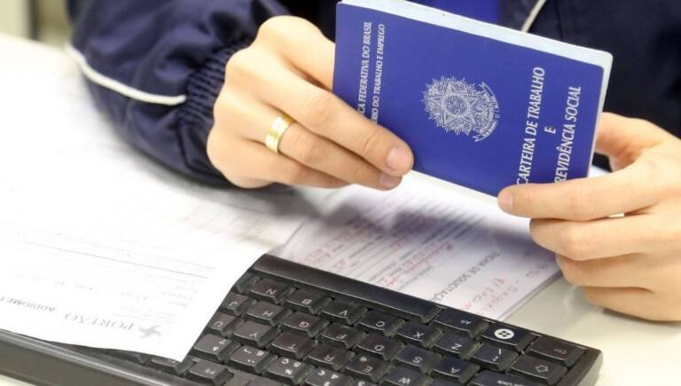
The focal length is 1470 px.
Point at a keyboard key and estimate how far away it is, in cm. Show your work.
Pixel: (557, 350)
Endpoints: (532, 344), (581, 356)
Size in pixels = √((581 - 532)² + (356 - 344)²) = 50 px
True size ≈ 2.3 cm
Depth = focal length · true size / size in pixels = 1470 · 2.3 / 50 = 67.6 cm
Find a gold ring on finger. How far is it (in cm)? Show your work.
Pixel: (277, 131)
Endpoints: (269, 148), (285, 114)
Size in pixels = √((285 - 269)² + (148 - 114)²) = 38 px
True size ≈ 2.0 cm
Depth = focal length · true size / size in pixels = 1470 · 2.0 / 38 = 77.4 cm
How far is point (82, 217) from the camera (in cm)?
78.2
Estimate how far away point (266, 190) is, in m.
0.84
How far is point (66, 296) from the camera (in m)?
0.71
